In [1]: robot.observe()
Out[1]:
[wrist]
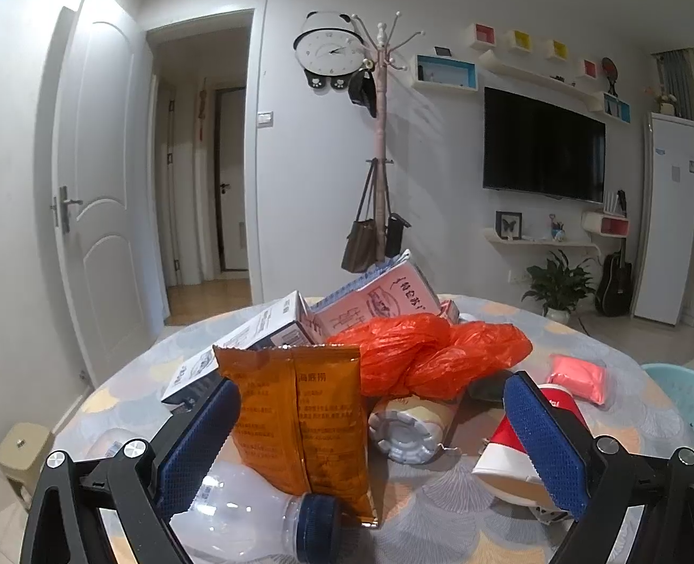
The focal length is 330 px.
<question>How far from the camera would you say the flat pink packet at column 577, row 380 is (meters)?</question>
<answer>0.23</answer>
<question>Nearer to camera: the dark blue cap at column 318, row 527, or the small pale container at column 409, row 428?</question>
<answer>dark blue cap</answer>
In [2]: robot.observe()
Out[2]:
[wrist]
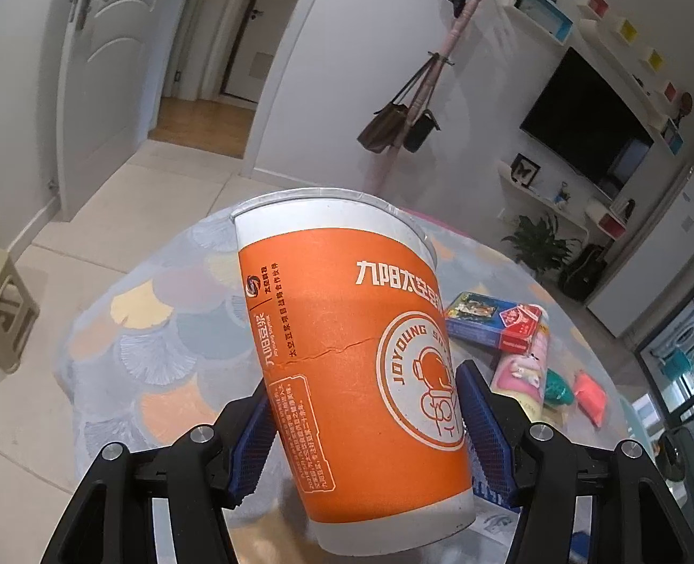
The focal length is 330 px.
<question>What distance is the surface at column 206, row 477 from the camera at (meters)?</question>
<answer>0.06</answer>
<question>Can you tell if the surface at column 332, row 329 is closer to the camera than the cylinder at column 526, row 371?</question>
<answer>Yes</answer>
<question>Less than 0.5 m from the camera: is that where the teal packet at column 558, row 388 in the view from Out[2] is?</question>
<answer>Yes</answer>
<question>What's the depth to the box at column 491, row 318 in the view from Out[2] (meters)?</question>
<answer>0.28</answer>
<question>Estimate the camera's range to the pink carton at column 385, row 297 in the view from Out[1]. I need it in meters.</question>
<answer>0.27</answer>
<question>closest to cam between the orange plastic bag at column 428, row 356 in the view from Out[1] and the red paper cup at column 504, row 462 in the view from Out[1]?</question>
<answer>red paper cup</answer>
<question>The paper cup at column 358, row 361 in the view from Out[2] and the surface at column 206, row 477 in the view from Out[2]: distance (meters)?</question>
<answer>0.05</answer>
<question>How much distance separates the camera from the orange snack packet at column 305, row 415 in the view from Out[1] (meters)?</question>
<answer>0.15</answer>
